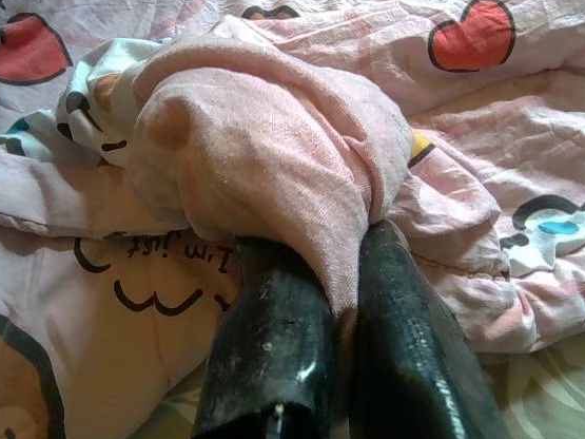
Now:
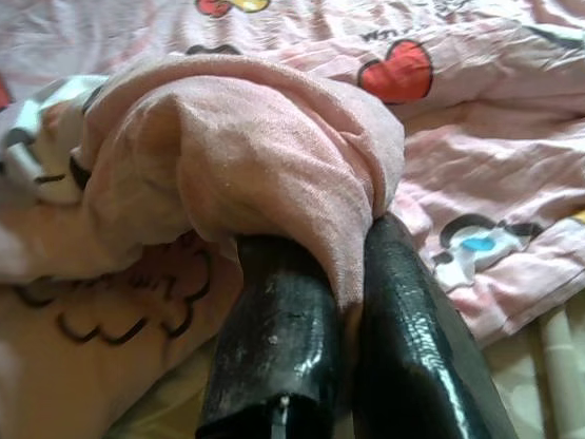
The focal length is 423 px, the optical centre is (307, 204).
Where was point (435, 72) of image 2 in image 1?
[518, 34]
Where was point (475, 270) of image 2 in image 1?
[556, 255]
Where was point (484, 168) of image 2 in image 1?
[568, 144]
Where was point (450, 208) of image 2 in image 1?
[526, 188]
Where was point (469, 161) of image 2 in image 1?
[551, 137]
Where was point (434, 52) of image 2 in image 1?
[518, 11]
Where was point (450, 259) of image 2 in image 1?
[526, 241]
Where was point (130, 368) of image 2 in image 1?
[185, 339]
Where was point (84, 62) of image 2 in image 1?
[140, 25]
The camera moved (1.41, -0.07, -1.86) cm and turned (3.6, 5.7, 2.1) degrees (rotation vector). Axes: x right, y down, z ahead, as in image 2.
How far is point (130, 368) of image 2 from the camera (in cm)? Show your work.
Same point in image 1: (185, 339)
Lens distortion: small
Corrected for the turn = (185, 339) rotated by (-3.6, -5.7, -2.1) degrees = (140, 380)
Parallax in y = 380 - 368 = 12 px
Pixels from centre = 380 - 204 = 176 px
Depth = (focal length * move down - pixels from centre * move ahead) / parallax = (423 * (-0.07) - 176 * (-1.86)) / 12 = (-29.61 - (-327.36)) / 12 = 297.75 / 12 = 24.8 cm
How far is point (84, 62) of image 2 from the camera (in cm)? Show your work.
Same point in image 1: (140, 25)
Lens distortion: small
Corrected for the turn = (140, 25) rotated by (-3.6, -5.7, -2.1) degrees = (88, 55)
Parallax in y = 55 - 62 = -7 px, too small to triangulate
Estimated depth: about 40.2 cm
